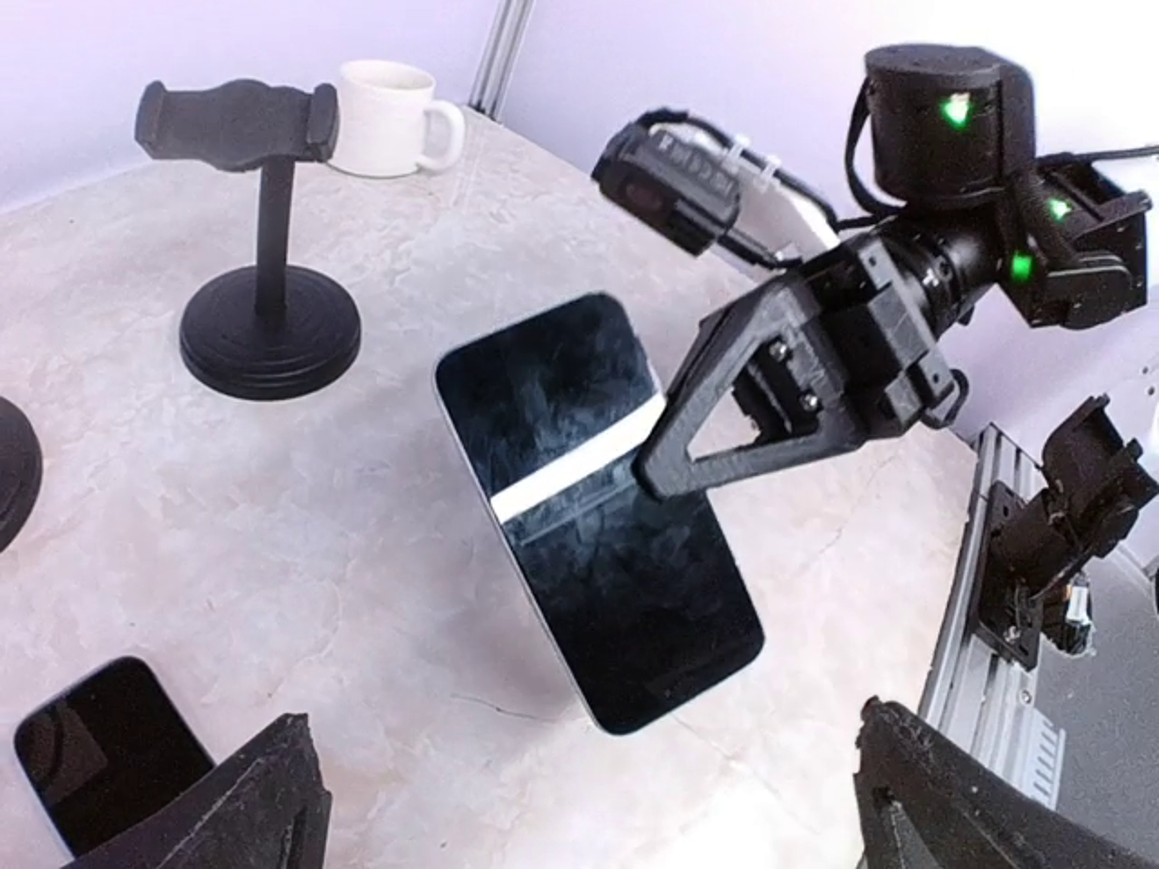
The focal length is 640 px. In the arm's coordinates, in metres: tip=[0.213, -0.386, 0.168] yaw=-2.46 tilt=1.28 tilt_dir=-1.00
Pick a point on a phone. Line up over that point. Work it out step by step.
Phone: at (553, 402)
Where the gripper would land: (453, 864)
Offset right in the picture ≈ 0.002 m
Offset up in the picture ≈ 0.120 m
Picture right, in the arm's axes = (cos(yaw), sin(yaw)) = (cos(-2.46), sin(-2.46)) = (-0.777, -0.630)
Picture up, in the arm's axes = (-sin(yaw), cos(yaw)) = (0.630, -0.777)
Move = offset right · picture right + offset up · picture up = 0.002 · (-0.777, -0.630) + 0.120 · (0.630, -0.777) = (0.074, -0.095) m
Goal = tip + move = (0.213, -0.386) + (0.074, -0.095) = (0.287, -0.481) m
Distance to move = √(0.074² + (-0.095)²) = 0.120 m
Lined up before moving (within 0.02 m)? 0.120 ≥ 0.02, so no
